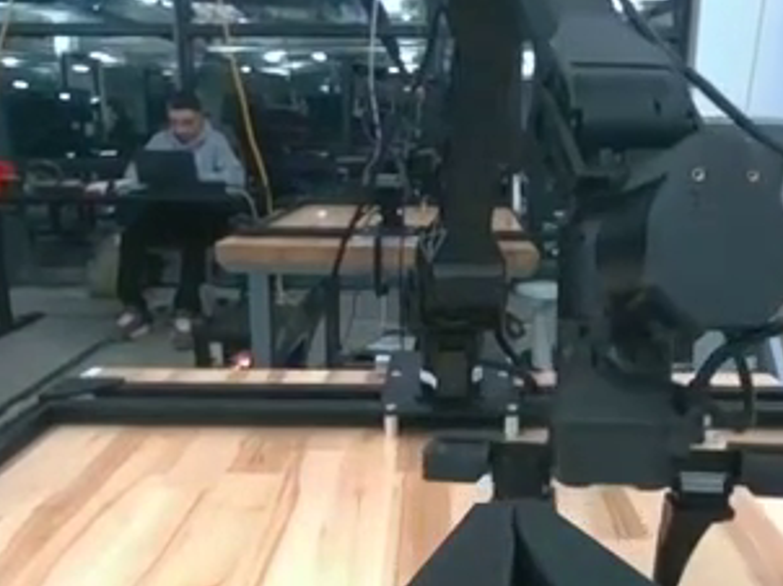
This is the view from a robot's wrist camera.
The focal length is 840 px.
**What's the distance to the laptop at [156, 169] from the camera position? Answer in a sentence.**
The camera is separated from the laptop at [156, 169] by 353.9 cm.

